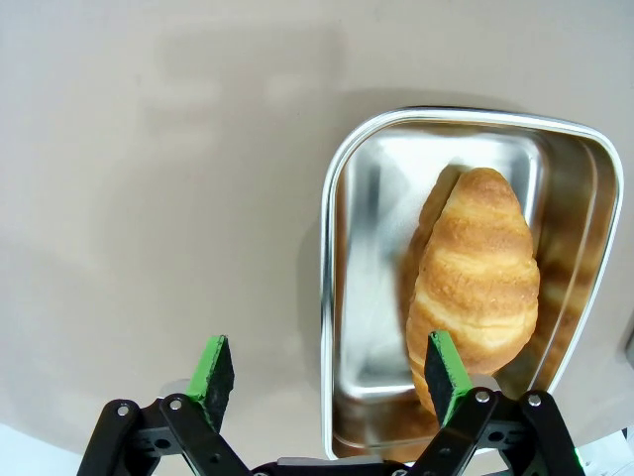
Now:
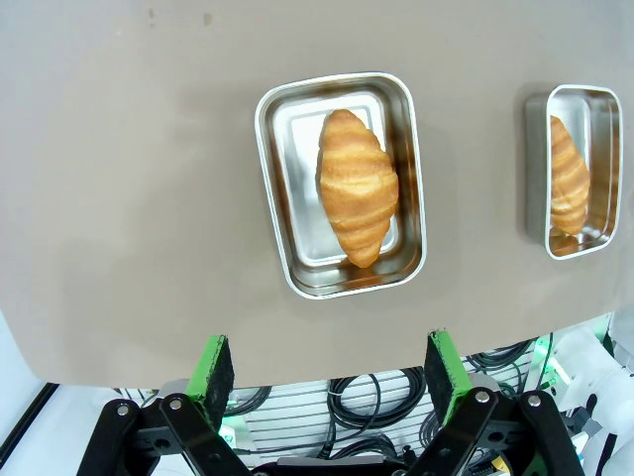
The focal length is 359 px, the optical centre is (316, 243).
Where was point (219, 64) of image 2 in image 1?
[247, 17]
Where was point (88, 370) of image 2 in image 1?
[32, 426]
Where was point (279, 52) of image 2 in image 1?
[380, 15]
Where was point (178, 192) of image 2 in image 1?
[142, 256]
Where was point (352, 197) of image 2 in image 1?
[471, 347]
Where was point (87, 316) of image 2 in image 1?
[23, 378]
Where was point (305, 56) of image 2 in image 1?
[430, 36]
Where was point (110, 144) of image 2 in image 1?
[33, 149]
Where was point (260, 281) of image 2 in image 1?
[269, 399]
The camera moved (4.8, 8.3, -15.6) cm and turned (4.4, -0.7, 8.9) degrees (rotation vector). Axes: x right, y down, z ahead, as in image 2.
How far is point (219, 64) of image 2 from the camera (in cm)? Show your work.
In image 1: (247, 17)
Lens distortion: too large to triangulate
Estimated depth ≈ 29.3 cm
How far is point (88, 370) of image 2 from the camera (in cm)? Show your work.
In image 1: (32, 426)
Lens distortion: too large to triangulate
Estimated depth ≈ 39.6 cm
